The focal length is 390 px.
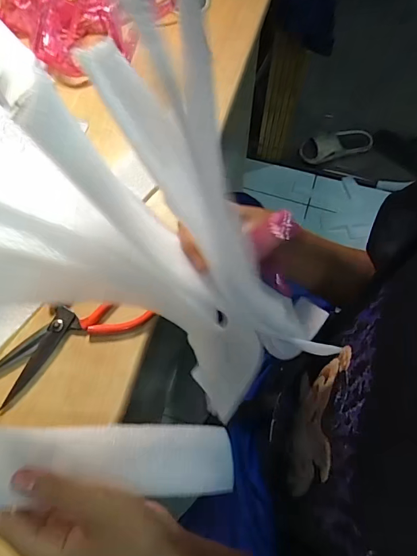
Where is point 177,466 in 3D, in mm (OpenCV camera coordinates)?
(-28, 169, 351)

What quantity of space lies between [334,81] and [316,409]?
47.86 inches

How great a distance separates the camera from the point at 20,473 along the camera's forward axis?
0.261 m

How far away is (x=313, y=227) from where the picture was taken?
1.328 m

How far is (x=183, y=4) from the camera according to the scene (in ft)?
2.015

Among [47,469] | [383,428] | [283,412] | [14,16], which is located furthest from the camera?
[14,16]

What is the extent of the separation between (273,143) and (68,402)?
122.9 cm

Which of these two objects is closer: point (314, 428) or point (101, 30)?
point (314, 428)

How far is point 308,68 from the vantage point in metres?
1.199

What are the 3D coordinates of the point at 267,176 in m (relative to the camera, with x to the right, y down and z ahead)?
(0.217, -0.373, 1.428)

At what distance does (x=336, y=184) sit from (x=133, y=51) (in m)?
0.999

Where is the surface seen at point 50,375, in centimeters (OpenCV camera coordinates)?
(-16.5, 10.2, 40.8)

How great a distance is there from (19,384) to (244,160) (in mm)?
1194

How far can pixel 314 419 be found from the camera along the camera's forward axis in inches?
14.14

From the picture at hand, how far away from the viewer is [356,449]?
257 millimetres

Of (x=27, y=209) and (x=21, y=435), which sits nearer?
(x=27, y=209)

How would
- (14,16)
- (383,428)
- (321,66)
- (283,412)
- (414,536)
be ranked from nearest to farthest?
1. (414,536)
2. (383,428)
3. (283,412)
4. (14,16)
5. (321,66)

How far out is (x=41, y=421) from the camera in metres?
0.387

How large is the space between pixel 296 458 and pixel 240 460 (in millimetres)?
202

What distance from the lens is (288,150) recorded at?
142.9 cm

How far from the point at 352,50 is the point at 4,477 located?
1.340 m

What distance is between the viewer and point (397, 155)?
1466 millimetres
